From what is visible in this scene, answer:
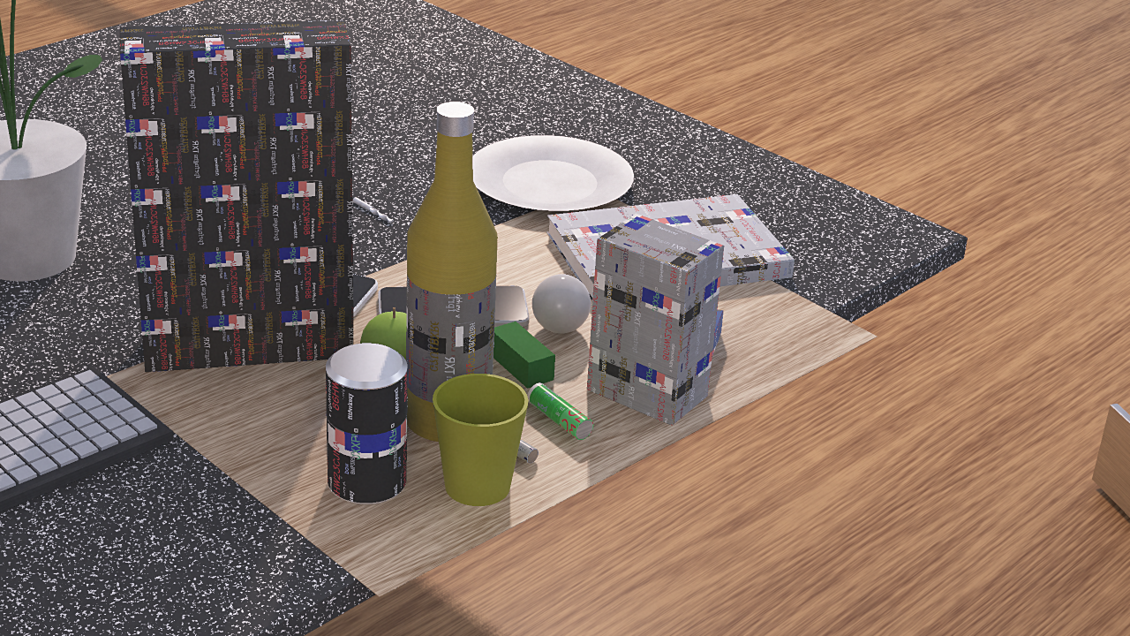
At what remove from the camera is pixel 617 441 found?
1630 millimetres

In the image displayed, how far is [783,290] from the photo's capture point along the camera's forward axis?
1.88 meters

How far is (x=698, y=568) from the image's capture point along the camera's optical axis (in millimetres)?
2442

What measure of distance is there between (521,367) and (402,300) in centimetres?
17.2

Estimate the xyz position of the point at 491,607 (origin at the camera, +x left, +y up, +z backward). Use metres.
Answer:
(0.094, -0.368, -2.353)

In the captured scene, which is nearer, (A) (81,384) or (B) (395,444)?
(B) (395,444)

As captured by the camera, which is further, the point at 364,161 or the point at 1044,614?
the point at 1044,614

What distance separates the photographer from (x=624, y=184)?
6.651ft

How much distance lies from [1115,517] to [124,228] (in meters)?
1.45

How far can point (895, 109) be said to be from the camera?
3740 mm

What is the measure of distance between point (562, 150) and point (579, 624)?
62.2 centimetres

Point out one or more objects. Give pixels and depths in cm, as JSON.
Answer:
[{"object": "ball", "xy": [561, 304], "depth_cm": 174.4}, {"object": "box", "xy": [240, 191], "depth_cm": 161.1}]

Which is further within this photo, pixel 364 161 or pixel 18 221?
pixel 364 161

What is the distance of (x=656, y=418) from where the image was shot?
1662mm

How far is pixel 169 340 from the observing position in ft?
5.49

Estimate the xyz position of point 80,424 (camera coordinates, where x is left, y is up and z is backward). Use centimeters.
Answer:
(41.5, -9.1, -158.2)

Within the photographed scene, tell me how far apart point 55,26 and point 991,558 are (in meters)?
2.35

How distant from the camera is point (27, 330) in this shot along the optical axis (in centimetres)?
173.7
